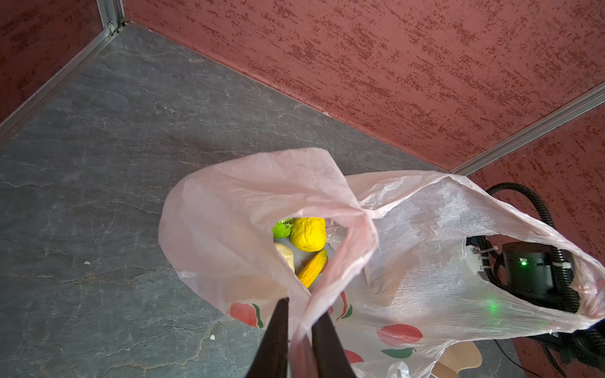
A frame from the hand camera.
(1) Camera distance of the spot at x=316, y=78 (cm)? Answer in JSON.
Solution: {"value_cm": 60.3}
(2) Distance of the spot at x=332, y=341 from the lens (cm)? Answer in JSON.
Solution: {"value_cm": 6.9}
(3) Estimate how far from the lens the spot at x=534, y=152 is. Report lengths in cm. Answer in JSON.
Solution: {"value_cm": 69.1}
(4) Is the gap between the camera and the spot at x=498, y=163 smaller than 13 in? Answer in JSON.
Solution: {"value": false}
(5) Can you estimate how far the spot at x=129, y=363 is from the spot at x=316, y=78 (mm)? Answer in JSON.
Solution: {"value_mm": 649}
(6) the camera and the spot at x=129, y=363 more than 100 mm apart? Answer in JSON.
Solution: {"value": true}
